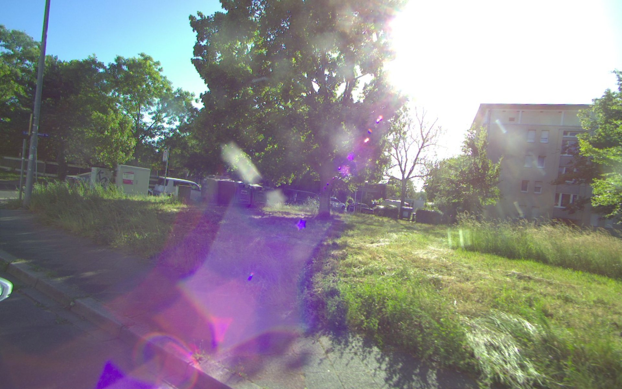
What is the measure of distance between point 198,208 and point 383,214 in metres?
22.9

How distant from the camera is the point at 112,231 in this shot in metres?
7.31

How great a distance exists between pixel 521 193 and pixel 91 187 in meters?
38.6

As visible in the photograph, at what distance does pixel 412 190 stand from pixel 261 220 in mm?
31561

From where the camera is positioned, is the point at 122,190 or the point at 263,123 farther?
the point at 122,190

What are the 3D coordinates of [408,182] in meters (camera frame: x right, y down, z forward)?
(12.51, -2.51, 41.44)

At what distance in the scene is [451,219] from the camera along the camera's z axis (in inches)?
1390

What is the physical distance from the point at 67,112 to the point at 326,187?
19434 millimetres

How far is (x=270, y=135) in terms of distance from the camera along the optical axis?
1533 centimetres

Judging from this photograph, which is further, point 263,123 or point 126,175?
point 126,175

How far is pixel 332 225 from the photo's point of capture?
13793 mm

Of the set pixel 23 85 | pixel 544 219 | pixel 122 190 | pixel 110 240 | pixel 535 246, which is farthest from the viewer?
pixel 544 219

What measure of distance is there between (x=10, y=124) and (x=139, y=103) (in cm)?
816

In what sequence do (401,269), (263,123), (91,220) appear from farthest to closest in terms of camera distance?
(263,123), (91,220), (401,269)

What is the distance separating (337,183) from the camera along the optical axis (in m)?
48.3

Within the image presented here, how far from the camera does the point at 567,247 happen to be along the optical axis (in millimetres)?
9398

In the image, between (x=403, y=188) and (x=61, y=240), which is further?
(x=403, y=188)

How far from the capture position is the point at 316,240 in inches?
332

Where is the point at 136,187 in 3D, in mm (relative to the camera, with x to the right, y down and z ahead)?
(-8597, -741, 15584)

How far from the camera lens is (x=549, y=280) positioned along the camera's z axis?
254 inches

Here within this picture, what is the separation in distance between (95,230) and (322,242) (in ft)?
17.1

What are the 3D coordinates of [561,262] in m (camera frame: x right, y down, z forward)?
(7.16, 1.63, 9.17)

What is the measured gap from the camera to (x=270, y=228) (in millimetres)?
10362
